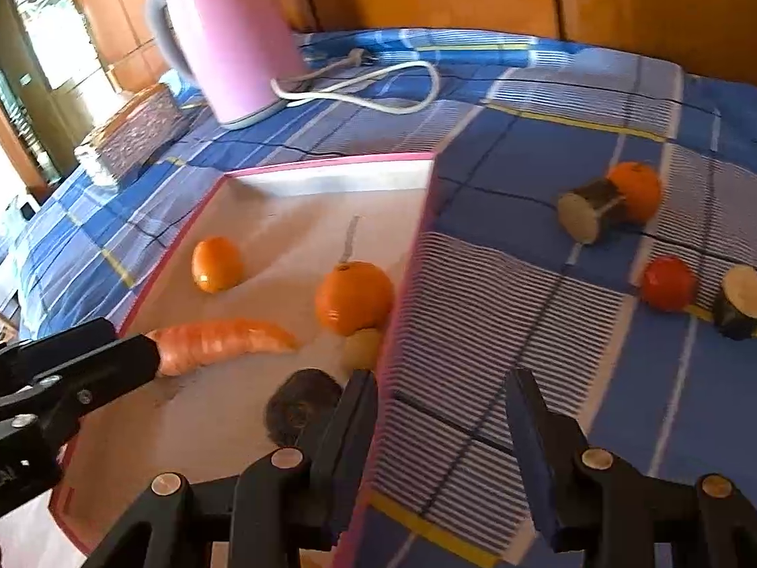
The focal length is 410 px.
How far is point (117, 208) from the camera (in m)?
0.434
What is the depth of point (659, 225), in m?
0.239
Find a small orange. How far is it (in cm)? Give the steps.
Location: (354, 296)
Opposite edges: (315, 308), (392, 284)
Size in pixels = sqrt((392 - 315)^2 + (308 - 284)^2) = 81 px
Physical size: about 4.1 cm
Distance from the camera = focal length * physical size / size in pixels = 410 * 4.1 / 81 = 20.8 cm
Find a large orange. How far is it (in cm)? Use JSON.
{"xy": [638, 184], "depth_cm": 22.5}
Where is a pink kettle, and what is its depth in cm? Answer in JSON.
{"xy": [231, 40], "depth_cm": 39.6}
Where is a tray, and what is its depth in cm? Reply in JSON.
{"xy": [287, 217], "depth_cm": 30.1}
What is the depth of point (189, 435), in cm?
18.7
